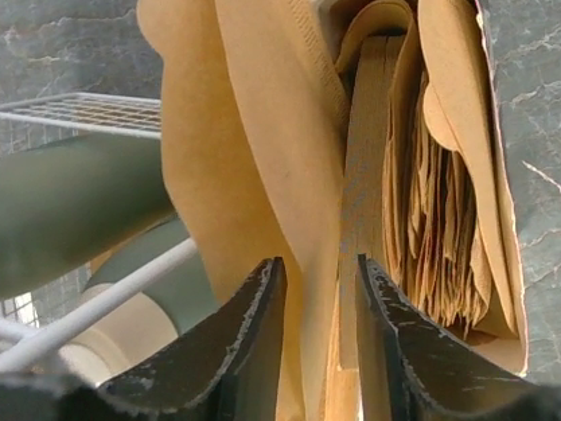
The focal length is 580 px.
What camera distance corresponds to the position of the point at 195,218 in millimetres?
141

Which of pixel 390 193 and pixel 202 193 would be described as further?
pixel 390 193

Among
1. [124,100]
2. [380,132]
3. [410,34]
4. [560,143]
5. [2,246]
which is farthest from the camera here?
[124,100]

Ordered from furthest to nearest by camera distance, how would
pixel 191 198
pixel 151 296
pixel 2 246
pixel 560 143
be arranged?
pixel 560 143, pixel 2 246, pixel 151 296, pixel 191 198

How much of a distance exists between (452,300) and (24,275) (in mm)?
173

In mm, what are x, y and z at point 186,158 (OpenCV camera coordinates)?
(-22, -13, 140)

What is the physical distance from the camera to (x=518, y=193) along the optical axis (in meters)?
0.30

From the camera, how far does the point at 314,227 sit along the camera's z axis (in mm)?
160

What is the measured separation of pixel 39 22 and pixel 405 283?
12.18 inches

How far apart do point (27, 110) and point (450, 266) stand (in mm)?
314

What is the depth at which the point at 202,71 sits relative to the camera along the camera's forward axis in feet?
0.46

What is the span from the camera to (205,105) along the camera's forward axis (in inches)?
5.54

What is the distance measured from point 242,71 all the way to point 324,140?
0.05 metres

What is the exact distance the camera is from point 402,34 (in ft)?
0.64

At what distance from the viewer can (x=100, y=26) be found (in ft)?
1.18

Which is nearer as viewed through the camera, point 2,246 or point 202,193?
point 202,193

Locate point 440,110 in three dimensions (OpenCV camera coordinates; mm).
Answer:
(41, -25, 145)

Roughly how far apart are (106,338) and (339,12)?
0.440 feet

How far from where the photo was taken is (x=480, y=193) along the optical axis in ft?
0.53

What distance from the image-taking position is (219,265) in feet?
0.47

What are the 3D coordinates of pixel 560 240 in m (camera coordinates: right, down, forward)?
(0.150, 0.016, 0.300)

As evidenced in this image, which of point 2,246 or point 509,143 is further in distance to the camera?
point 509,143

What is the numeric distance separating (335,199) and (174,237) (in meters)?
0.09
